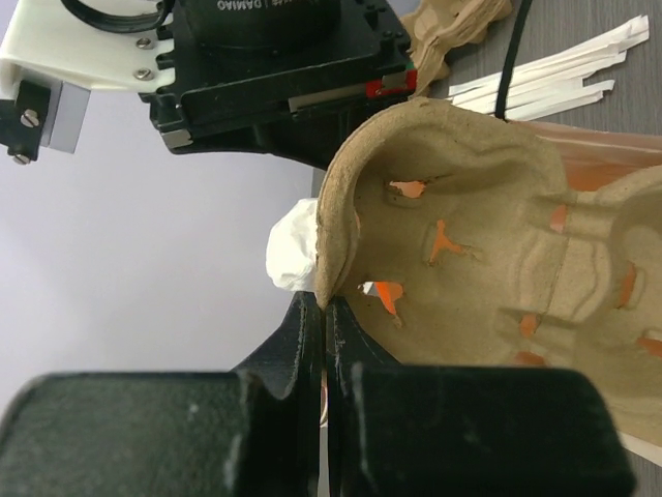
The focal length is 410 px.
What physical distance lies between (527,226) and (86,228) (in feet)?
2.15

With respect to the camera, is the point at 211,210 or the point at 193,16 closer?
the point at 193,16

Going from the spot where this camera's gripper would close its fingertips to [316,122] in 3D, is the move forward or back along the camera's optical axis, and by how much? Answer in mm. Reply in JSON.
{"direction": "forward", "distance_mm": 34}

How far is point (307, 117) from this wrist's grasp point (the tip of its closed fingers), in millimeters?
68

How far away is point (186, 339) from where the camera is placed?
2.338 ft

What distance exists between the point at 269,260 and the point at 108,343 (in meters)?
0.29

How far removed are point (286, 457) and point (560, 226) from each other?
16.2 centimetres

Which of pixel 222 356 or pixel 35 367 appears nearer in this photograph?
pixel 35 367

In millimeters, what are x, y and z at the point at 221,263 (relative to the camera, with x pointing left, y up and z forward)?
(206, -24, 760)

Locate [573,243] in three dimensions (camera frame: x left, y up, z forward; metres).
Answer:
(-0.104, 0.003, 0.173)

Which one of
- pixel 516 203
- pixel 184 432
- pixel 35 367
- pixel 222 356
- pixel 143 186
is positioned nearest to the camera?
pixel 184 432

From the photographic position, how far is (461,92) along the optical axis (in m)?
0.58

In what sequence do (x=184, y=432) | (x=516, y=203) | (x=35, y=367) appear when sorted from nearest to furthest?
(x=184, y=432) → (x=516, y=203) → (x=35, y=367)

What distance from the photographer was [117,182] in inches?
25.86

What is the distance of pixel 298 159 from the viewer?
19.2cm

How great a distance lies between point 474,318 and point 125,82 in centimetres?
16.6

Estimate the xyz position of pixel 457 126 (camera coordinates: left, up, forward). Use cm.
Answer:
(-4.1, 4.0, 13.1)

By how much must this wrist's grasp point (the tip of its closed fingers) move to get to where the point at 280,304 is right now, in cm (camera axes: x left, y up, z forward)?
(10.1, -9.2, 68.1)

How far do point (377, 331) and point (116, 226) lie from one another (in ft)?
2.01

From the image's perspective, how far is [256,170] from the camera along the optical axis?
2.661 feet

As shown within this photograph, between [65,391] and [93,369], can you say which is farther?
[93,369]

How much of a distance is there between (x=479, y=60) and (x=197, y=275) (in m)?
0.57

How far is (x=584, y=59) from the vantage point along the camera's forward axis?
1.452 ft

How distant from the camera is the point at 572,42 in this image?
1.516 ft

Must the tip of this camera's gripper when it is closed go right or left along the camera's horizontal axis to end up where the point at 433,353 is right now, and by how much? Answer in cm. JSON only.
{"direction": "right", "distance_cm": 4.8}

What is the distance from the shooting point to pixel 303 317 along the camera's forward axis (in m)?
0.11

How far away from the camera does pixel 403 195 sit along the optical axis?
0.17 meters
